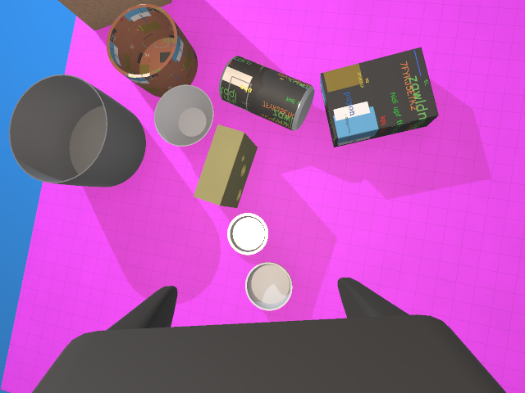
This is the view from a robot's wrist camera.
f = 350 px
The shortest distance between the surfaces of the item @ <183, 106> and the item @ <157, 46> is 0.7 cm.
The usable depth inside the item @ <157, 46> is 7.9 cm.
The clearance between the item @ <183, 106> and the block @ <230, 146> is 2.8 cm.
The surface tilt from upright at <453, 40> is 90 degrees.
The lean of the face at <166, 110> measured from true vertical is 31 degrees.
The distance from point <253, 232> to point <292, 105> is 19.1 cm.
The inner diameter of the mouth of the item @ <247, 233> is 5.3 cm.
